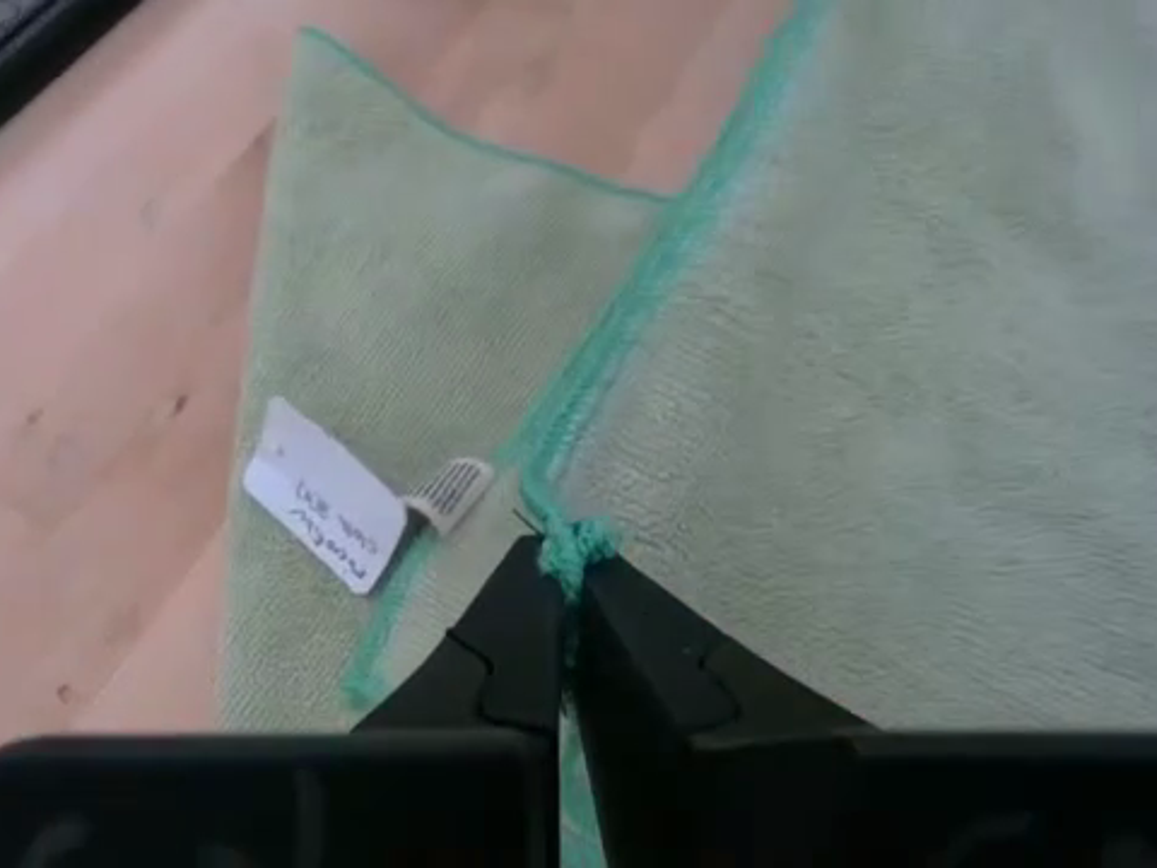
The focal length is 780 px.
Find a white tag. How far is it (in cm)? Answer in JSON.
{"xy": [309, 483], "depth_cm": 21.4}
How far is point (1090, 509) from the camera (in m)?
0.187
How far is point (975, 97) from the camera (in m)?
0.250
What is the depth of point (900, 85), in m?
0.257
